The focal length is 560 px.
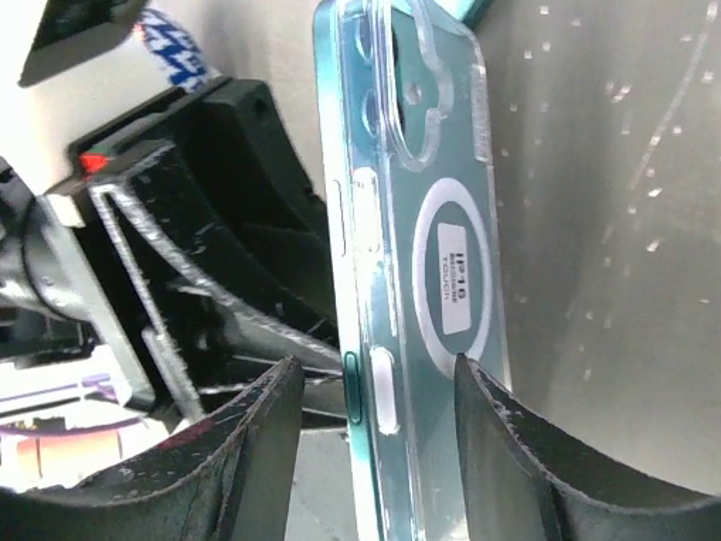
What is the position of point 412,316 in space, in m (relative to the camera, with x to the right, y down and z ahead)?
(0.013, 0.011, 0.136)

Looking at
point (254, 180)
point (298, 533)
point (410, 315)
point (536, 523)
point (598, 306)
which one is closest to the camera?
point (536, 523)

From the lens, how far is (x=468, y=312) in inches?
6.17

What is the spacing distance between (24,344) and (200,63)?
264 millimetres

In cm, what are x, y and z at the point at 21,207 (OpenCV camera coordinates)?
(-10.9, -2.0, 18.6)

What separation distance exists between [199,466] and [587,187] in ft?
0.42

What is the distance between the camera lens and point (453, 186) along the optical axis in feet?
0.51

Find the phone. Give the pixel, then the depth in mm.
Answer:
(414,303), 137 mm

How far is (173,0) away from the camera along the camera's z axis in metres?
0.43

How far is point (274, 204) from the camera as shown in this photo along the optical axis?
0.593ft

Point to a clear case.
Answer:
(343, 162)

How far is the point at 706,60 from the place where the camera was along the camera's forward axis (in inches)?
4.96

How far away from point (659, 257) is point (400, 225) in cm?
6.9

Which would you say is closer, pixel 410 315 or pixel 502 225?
pixel 410 315

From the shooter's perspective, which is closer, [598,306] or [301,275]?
[598,306]

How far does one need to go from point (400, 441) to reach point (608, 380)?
0.07 metres

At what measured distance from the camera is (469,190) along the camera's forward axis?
162mm

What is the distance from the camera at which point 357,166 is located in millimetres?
134

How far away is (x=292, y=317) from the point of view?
163 mm
